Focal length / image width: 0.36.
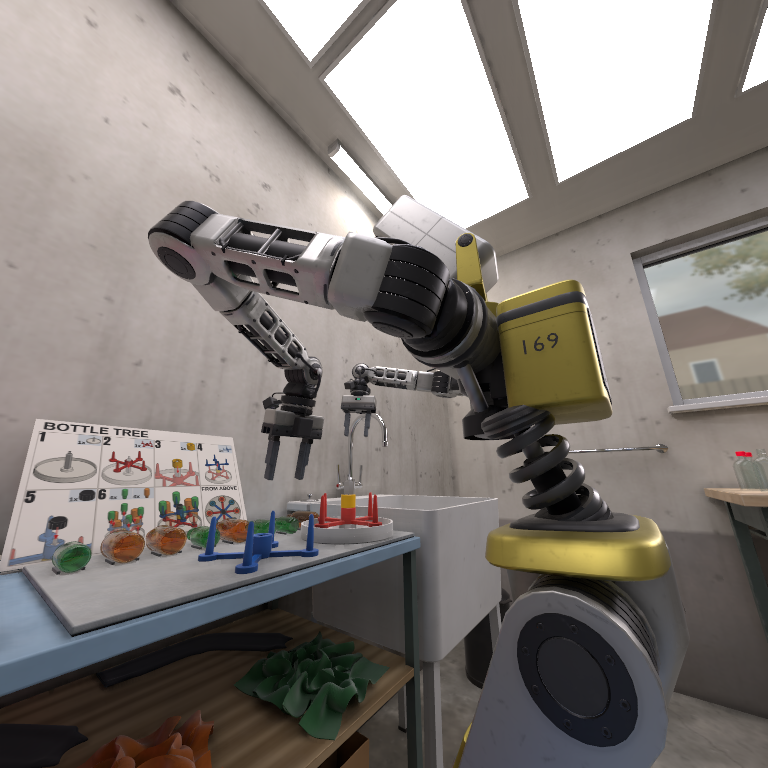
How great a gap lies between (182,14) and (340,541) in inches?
74.60

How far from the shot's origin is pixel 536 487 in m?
0.413

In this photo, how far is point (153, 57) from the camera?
3.380ft

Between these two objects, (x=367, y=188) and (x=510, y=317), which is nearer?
(x=510, y=317)

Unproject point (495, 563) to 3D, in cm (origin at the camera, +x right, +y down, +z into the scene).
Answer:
(11.6, 18.7, 32.1)

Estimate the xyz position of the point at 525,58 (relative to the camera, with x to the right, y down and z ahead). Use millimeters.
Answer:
(587, -1350, 1279)

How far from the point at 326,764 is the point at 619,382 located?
2.030 metres

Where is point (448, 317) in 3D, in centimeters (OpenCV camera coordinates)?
(7.8, -8.1, 37.5)

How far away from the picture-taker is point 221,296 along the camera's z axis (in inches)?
17.86

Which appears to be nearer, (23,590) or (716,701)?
(23,590)

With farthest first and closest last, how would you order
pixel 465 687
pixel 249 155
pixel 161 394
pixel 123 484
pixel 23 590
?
1. pixel 465 687
2. pixel 249 155
3. pixel 161 394
4. pixel 123 484
5. pixel 23 590

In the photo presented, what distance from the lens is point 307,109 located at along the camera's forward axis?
57.06 inches

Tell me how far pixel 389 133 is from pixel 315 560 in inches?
73.20

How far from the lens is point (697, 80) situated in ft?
4.405

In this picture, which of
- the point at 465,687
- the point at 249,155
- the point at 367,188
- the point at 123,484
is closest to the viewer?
the point at 123,484

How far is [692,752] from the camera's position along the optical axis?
3.585 feet

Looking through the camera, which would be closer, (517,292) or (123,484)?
(123,484)

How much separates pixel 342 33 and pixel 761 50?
1.692 metres

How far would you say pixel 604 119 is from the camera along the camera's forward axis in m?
1.487

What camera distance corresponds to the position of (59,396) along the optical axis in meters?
0.710

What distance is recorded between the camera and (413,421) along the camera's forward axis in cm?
195.0

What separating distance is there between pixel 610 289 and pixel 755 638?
1.776 metres

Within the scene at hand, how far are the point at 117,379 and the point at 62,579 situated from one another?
1.729 feet
